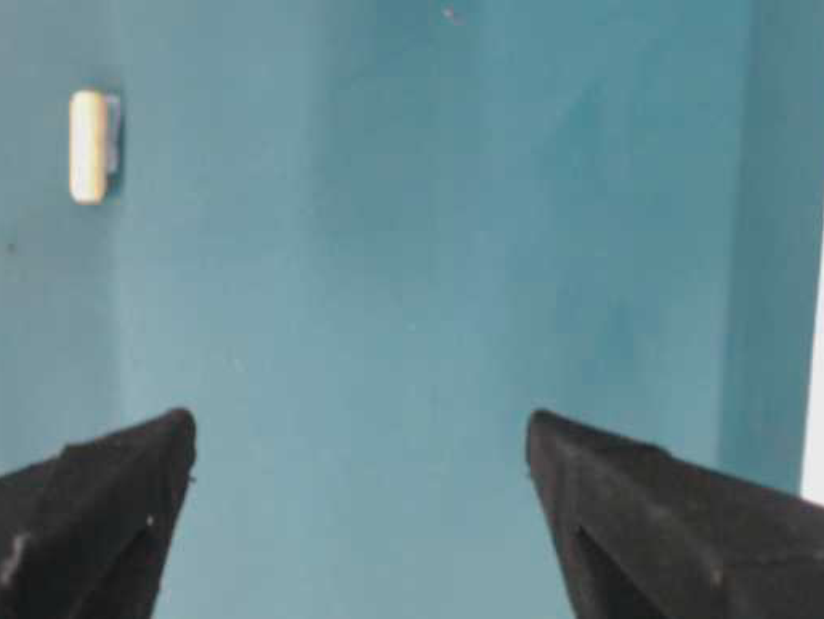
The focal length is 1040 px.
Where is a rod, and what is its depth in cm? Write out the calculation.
Location: (88, 148)
Edges: (96, 89), (96, 204)
Apparent span = 204 - 89 = 115 px
Real span ≈ 2.5 cm
Depth = focal length × real span / apparent span = 1040 × 2.5 / 115 = 22.6 cm
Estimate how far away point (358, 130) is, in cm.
24.2
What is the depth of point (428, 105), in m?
0.241
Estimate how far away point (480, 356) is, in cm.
24.5
